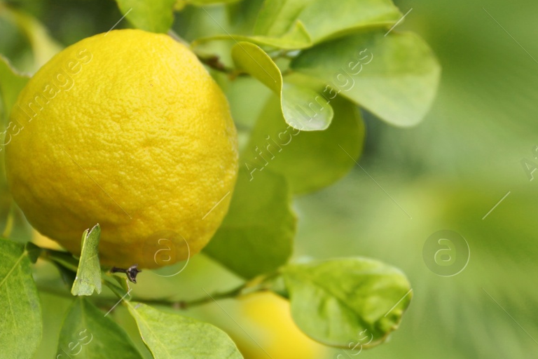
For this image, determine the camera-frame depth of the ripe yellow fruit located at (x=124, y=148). around 10.6 inches
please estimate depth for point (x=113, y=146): around 10.6 inches
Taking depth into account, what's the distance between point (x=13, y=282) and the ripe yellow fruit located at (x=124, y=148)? around 1.9 inches
